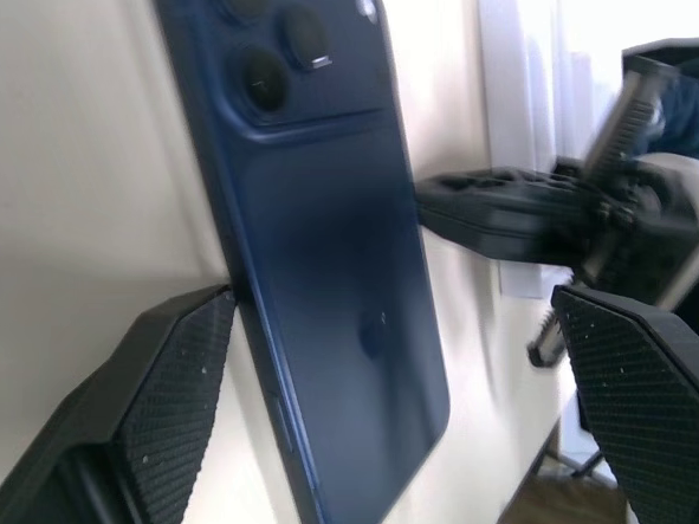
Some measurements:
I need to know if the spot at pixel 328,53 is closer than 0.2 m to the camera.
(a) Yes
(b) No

(a) Yes

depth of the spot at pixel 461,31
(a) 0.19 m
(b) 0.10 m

(a) 0.19 m

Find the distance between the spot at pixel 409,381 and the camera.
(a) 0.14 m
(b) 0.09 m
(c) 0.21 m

(a) 0.14 m

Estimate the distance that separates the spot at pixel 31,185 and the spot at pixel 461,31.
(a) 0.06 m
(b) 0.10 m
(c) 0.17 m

(c) 0.17 m

